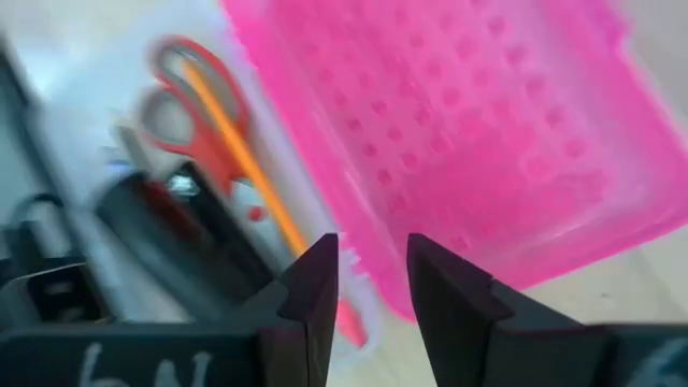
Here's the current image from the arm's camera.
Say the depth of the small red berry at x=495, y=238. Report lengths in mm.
This image doesn't seem to have a small red berry in it.
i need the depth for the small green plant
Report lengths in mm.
I don't see a small green plant.
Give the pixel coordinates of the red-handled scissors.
x=189, y=97
